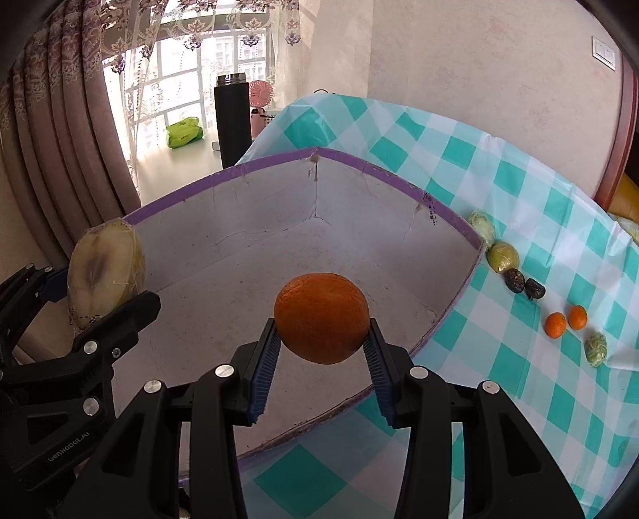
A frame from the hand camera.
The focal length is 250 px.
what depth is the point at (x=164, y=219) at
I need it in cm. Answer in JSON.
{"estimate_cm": 23.5}
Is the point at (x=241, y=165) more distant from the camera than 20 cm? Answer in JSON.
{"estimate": true}
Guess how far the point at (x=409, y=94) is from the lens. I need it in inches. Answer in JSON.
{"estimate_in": 29.0}
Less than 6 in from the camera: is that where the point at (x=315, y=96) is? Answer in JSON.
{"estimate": false}
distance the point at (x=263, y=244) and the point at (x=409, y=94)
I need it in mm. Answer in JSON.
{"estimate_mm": 854}
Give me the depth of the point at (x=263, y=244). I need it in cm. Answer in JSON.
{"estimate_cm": 33.7}
